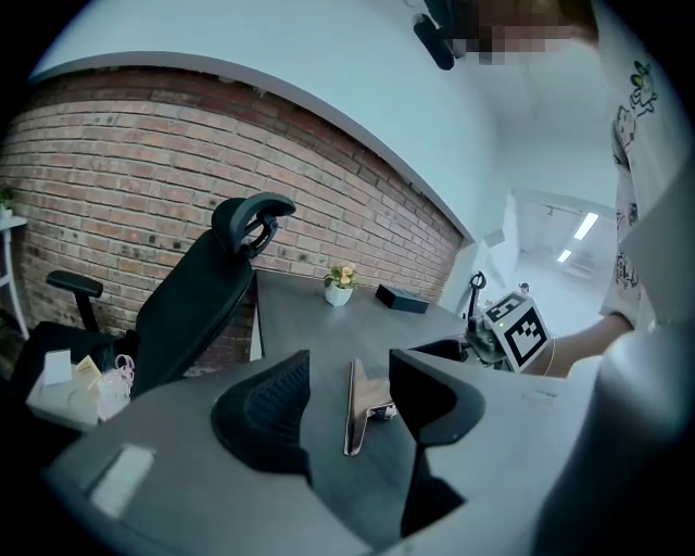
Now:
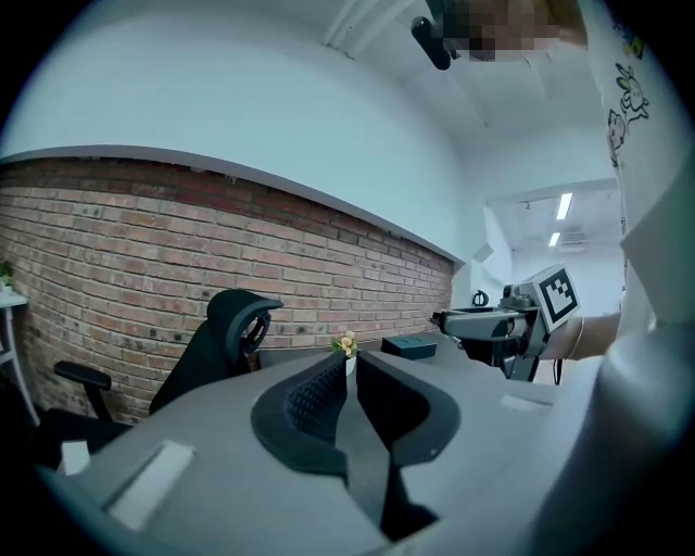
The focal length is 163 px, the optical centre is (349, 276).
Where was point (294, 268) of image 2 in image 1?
[308, 193]
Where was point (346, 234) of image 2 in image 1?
[367, 172]
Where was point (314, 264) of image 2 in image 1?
[328, 194]
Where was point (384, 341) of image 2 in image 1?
[381, 287]
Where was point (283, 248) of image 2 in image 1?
[300, 169]
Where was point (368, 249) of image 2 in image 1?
[385, 194]
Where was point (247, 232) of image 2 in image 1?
[266, 147]
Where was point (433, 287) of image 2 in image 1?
[438, 254]
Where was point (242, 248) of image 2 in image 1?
[258, 161]
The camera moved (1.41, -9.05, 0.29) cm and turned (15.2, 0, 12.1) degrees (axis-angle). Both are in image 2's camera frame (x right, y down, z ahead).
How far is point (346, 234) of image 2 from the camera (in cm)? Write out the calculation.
Match in image 1: (367, 172)
Lens distortion: too large to triangulate
Depth ≈ 81.6 cm
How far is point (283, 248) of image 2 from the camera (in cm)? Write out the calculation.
Match in image 1: (300, 169)
Lens distortion: too large to triangulate
Depth ≈ 64.4 cm
